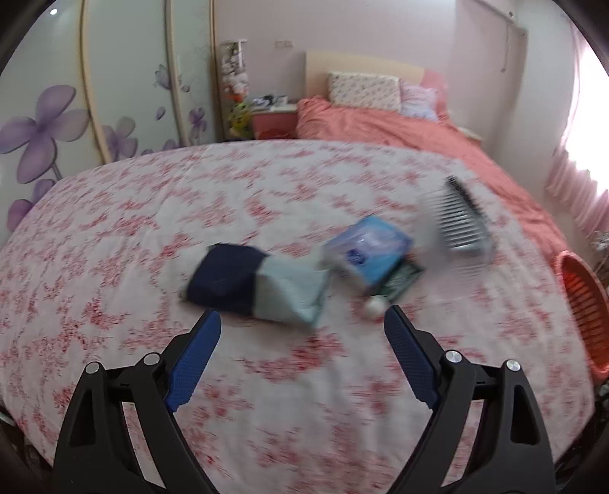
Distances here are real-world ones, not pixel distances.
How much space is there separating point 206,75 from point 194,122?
55.0 centimetres

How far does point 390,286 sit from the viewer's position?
0.582 feet

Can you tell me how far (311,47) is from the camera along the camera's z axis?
5.312ft

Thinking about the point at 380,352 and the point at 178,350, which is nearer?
the point at 178,350

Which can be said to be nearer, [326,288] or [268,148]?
[326,288]

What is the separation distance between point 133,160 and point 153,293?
0.422 meters

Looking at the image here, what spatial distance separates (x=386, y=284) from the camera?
0.178 meters

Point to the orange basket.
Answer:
[584,304]

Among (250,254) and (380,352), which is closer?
(380,352)

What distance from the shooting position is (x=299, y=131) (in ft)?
4.852

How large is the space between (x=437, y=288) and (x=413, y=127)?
180.2 centimetres

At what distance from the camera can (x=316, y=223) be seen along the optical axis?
0.247m

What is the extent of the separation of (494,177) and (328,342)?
151.1 cm

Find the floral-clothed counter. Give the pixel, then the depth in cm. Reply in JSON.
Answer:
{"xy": [114, 247], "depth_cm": 21.5}

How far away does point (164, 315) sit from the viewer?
0.162m

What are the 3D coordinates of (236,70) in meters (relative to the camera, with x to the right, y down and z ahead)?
(-0.605, -1.613, 1.620)

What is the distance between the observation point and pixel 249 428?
4.32 inches

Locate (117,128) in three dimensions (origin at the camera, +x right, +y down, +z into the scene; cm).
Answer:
(-91.2, -58.7, 76.6)

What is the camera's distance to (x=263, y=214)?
0.256 meters
